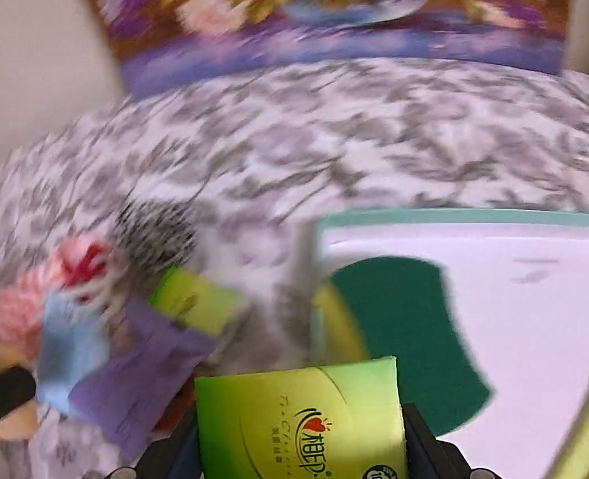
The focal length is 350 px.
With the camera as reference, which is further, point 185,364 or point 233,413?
point 185,364

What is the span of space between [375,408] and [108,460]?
0.695 feet

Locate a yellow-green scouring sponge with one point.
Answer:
(407, 335)

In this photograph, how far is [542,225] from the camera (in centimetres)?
20.9

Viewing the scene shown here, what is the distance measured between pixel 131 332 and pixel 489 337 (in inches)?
9.04

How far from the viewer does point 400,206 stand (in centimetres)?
25.4

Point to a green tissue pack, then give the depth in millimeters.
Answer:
(301, 441), 85 millimeters

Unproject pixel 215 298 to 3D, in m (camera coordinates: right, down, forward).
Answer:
(-0.050, 0.036, 0.215)

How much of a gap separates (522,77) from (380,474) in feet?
1.50

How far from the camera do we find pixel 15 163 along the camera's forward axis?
0.48 m

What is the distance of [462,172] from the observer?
26.4cm

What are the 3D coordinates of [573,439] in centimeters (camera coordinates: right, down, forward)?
(17.3, 11.0, 13.7)

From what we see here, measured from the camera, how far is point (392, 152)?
0.29m

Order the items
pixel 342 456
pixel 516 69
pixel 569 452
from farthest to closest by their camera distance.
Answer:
pixel 516 69 → pixel 569 452 → pixel 342 456

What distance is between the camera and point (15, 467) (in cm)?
18.9

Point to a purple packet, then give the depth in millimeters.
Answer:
[144,369], 176 millimeters

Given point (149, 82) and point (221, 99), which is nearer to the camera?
point (221, 99)

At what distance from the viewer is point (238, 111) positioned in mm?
362

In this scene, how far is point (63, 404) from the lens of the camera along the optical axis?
192 mm

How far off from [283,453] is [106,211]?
318 mm
